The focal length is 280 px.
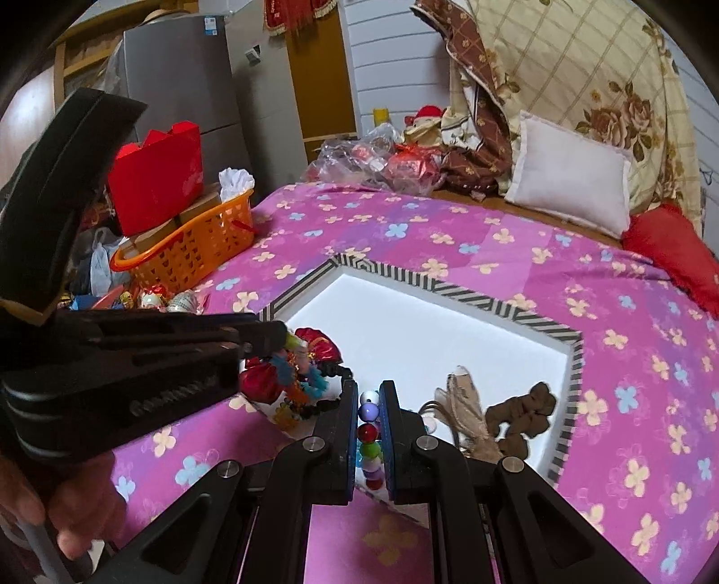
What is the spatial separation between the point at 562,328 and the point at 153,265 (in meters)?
0.587

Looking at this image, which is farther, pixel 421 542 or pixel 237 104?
pixel 237 104

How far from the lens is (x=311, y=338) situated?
11.59 inches

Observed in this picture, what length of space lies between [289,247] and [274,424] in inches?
14.22

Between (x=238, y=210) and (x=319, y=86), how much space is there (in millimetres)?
994

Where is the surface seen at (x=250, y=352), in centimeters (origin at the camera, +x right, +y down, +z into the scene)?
(-5.5, 1.6, 12.7)

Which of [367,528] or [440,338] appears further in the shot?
[440,338]

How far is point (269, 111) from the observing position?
45.89 inches

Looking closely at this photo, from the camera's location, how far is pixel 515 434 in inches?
7.20

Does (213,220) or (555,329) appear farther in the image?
(213,220)

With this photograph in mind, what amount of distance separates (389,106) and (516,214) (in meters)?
0.723

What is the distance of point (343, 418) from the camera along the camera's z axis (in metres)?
0.090

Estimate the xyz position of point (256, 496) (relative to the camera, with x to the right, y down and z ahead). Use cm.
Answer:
(-2.8, 4.7, 5.9)

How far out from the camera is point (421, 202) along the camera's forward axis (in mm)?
617

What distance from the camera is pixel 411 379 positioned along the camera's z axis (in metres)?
0.259

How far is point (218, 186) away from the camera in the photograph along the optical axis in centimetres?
48.5

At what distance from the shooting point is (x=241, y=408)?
25.6 cm

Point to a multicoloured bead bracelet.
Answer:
(369, 431)
